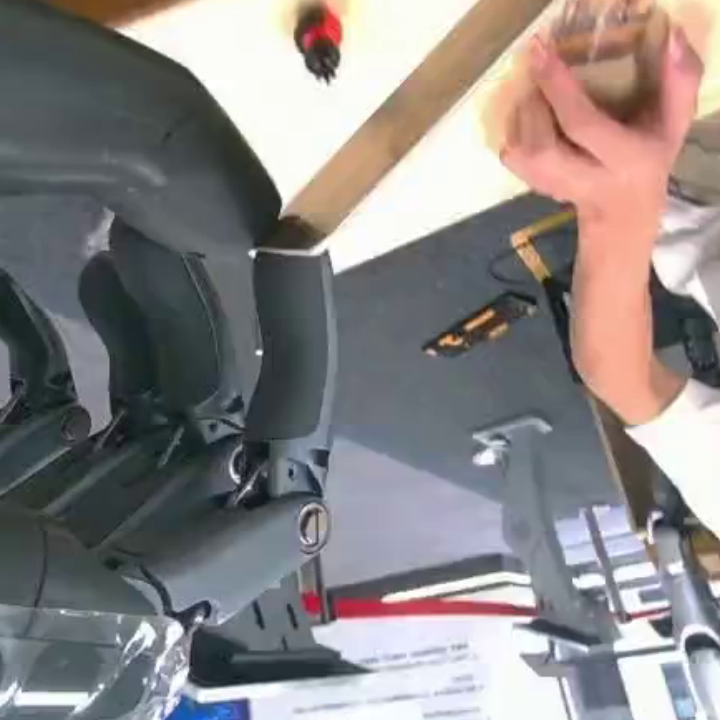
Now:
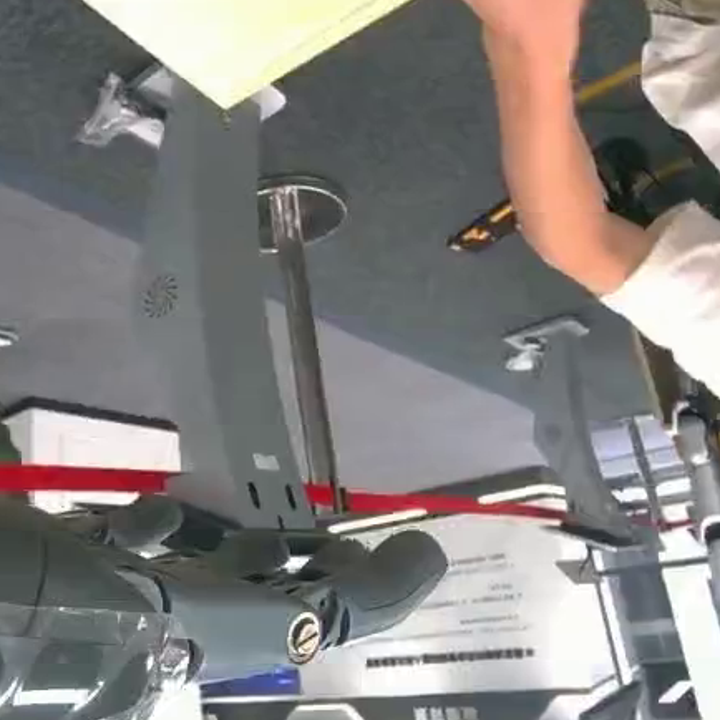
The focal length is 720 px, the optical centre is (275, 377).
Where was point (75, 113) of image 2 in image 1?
[78, 227]
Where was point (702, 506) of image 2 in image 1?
[680, 614]
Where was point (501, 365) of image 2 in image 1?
[469, 460]
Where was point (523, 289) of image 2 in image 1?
[493, 389]
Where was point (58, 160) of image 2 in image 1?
[59, 264]
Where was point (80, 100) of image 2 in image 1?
[83, 216]
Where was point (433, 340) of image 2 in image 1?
[404, 435]
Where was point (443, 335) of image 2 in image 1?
[414, 431]
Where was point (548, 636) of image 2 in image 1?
out of view
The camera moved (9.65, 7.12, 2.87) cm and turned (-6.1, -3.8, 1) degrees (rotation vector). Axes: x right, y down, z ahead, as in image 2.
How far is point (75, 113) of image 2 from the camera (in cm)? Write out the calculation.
Same point in image 1: (78, 227)
Lens distortion: small
Without the rotation = (78, 227) rotated by (6.1, 3.8, -1) degrees = (121, 151)
Disparity in x = 121 − 75 = 46 px
Pixels from centre = 121 − 275 = -154 px
Depth = (focal length × move right − pixels from centre × move ahead) / disparity = (720 × 9.65 − (-154) × 2.87) / 46 = (6948 − (-441.98)) / 46 = 7389.98 / 46 = 160.7 cm
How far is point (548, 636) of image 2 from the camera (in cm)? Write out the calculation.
Same point in image 1: out of view, so can't triangulate
Estimated depth ≈ 481.5 cm
